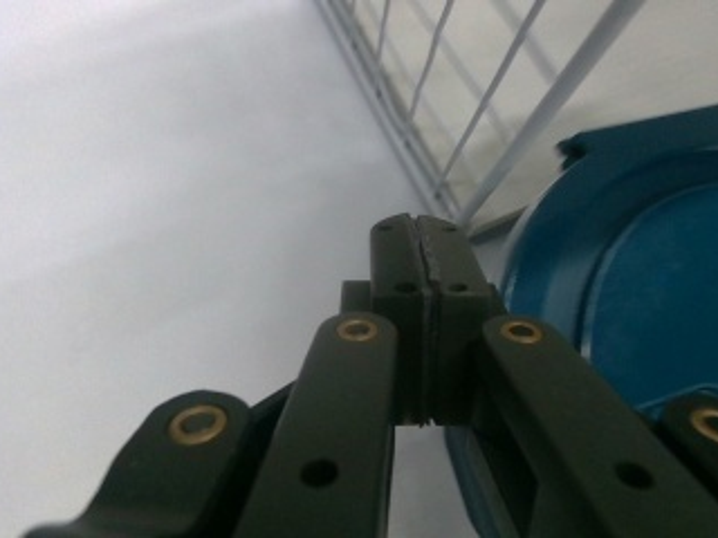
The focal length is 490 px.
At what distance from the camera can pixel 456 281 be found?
0.09 m

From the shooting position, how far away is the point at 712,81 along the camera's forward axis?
0.20m

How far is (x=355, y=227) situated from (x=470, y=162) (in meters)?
0.05

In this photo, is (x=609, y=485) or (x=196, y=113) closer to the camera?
(x=609, y=485)

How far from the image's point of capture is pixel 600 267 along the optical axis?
4.61 inches

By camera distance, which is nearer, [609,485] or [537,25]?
[609,485]

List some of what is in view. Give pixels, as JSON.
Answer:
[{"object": "blue lid", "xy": [712, 326]}]

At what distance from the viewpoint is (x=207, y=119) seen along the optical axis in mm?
185

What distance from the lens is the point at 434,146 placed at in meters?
0.18

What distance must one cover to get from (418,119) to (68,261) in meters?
0.13

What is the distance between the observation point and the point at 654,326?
11.1 centimetres

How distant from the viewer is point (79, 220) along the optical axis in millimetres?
170

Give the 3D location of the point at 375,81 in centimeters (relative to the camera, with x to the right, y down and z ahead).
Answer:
(0.7, -7.4, 19.3)

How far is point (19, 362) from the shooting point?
15.5cm

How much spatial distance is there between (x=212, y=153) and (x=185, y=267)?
4.4 centimetres

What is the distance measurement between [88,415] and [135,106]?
0.11 m

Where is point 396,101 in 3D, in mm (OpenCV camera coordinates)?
(15, -65, 187)

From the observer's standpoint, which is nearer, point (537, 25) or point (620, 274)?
point (620, 274)
